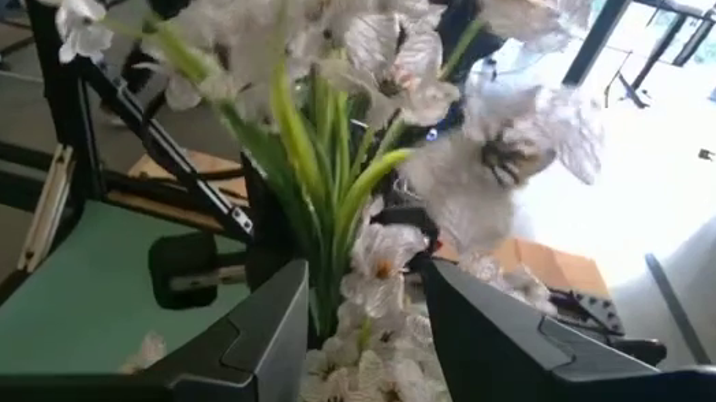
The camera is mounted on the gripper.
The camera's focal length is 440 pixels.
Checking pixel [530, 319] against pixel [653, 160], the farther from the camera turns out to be pixel [653, 160].
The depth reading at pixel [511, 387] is 0.068m.
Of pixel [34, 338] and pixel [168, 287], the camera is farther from pixel [34, 338].
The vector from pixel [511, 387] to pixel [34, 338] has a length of 0.526m.
